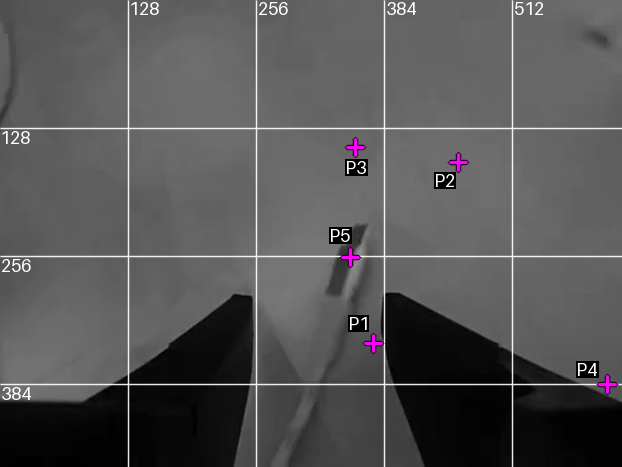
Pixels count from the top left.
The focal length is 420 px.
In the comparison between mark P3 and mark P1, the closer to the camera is mark P1.
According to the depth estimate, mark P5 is 0.135 m from the camera.
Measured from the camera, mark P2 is 0.143 m away.
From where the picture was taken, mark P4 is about 0.114 m away.
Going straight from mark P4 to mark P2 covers 0.074 m.
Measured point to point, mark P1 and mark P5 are 0.027 m apart.
